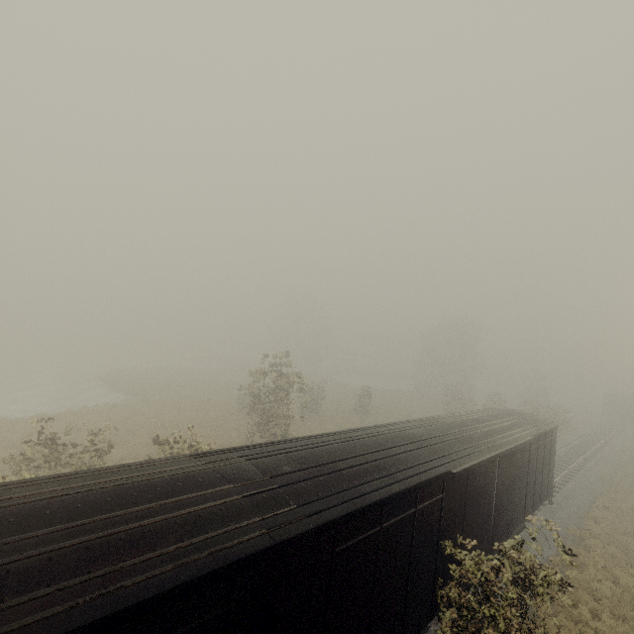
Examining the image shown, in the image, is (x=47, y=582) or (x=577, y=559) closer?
(x=47, y=582)

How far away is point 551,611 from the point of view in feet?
33.9

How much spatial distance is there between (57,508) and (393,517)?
5754 millimetres

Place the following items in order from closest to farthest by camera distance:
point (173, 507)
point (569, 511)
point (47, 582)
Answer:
point (47, 582) < point (173, 507) < point (569, 511)

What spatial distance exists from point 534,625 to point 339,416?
27.7m

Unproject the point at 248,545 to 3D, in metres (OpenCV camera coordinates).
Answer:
(-0.93, 3.10, 4.30)

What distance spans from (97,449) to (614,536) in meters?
24.7

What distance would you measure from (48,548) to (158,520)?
1.16m

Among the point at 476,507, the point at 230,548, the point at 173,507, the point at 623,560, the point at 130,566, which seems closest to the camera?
the point at 130,566

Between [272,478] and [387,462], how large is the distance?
10.3ft

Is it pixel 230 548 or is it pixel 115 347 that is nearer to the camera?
pixel 230 548

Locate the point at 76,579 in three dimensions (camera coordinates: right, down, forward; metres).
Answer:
(-2.51, 2.73, 3.31)

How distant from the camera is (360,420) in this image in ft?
108

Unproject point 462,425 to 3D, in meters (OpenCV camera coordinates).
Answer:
(5.68, 4.25, 12.41)

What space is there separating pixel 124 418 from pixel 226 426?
7571 millimetres

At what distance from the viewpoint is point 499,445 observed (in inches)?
435

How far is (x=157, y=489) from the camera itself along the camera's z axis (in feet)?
16.3

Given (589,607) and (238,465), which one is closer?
(238,465)

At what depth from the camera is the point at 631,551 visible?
1507cm
